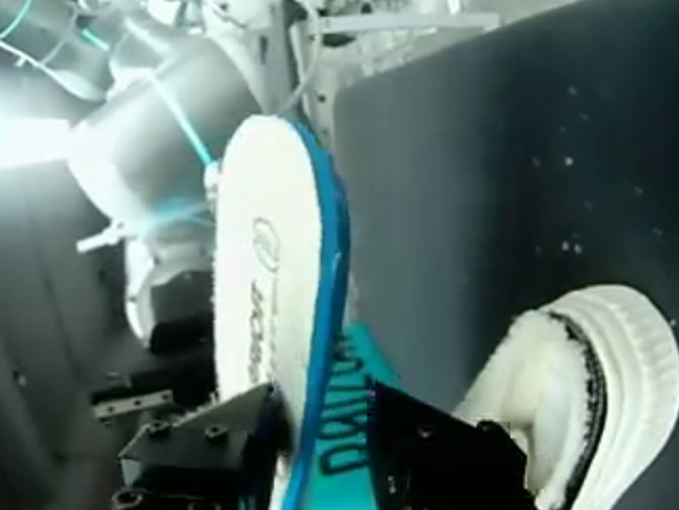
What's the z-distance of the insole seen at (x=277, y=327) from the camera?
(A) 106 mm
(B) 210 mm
(A) 106 mm
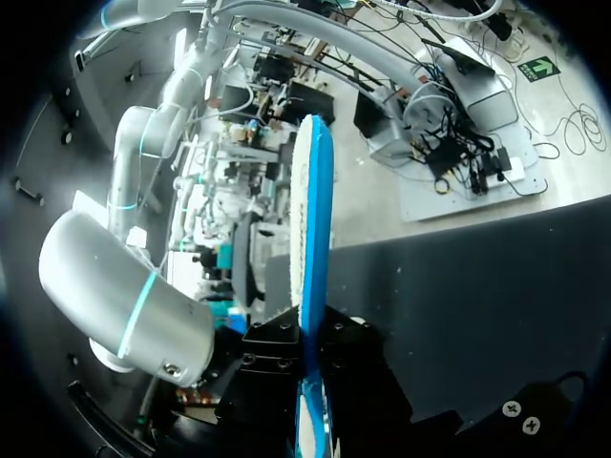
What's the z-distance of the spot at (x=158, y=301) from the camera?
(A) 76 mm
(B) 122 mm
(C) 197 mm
(B) 122 mm
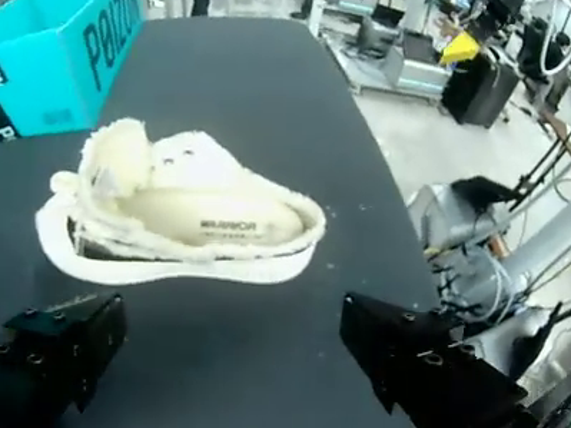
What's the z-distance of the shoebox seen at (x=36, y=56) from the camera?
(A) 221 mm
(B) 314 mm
(A) 221 mm
